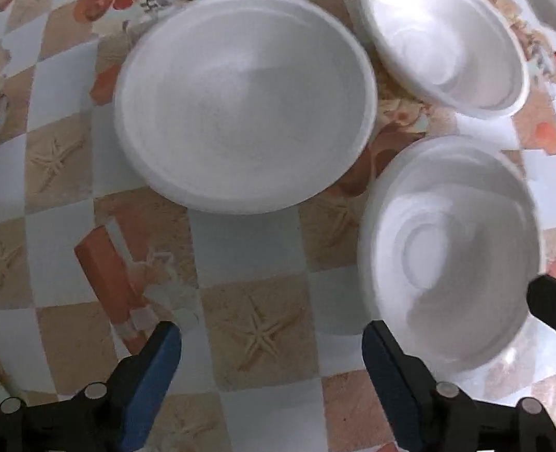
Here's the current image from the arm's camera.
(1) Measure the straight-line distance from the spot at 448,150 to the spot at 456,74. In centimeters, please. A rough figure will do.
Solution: From the spot at 448,150 to the spot at 456,74 it is 10 centimeters.
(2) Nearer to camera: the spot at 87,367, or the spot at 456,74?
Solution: Out of the spot at 87,367 and the spot at 456,74, closest to the camera is the spot at 87,367.
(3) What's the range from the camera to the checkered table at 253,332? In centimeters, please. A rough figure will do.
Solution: The image puts the checkered table at 253,332 at a depth of 17 centimeters.
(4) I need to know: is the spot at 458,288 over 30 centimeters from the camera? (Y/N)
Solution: N
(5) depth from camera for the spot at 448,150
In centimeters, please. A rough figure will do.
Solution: Measured from the camera, the spot at 448,150 is 14 centimeters away.
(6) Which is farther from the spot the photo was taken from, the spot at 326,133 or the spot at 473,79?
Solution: As for the spot at 326,133 and the spot at 473,79, the farther away is the spot at 473,79.
